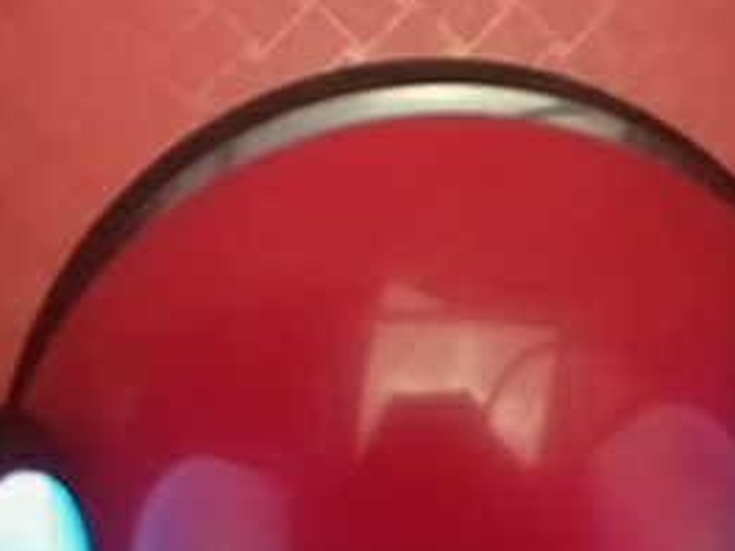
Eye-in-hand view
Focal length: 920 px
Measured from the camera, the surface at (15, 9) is 102 mm away.
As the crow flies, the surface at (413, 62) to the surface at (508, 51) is 12 mm.
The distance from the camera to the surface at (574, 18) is 100 mm.
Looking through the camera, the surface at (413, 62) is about 95 mm away.
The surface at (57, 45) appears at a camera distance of 102 mm.
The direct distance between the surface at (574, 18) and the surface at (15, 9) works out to 63 mm.
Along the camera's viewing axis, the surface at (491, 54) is 100 mm out.
